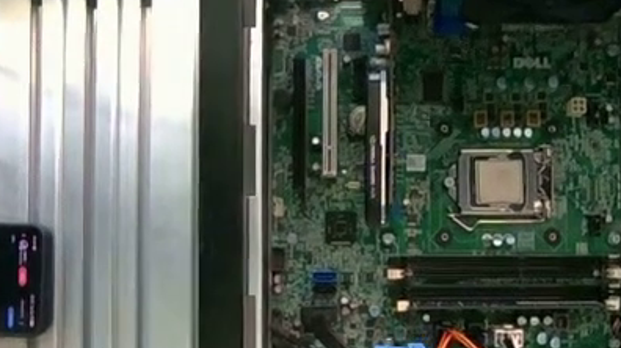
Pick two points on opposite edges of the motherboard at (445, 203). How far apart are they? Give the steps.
True size: about 20.2 cm
Edges: (442, 328), (451, 35)
Size in the image = sqrt((451 - 442)^2 + (328 - 35)^2) = 293 px
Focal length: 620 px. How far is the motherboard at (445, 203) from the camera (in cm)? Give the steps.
Distance = focal length * true size / size in the image = 620 * 20.2 / 293 = 42.7 cm
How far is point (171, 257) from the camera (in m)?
0.443
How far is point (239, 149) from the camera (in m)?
0.274
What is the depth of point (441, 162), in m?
0.428
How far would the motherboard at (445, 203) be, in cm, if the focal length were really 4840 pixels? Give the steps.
Distance = focal length * true size / size in the image = 4840 * 20.2 / 293 = 333.7 cm
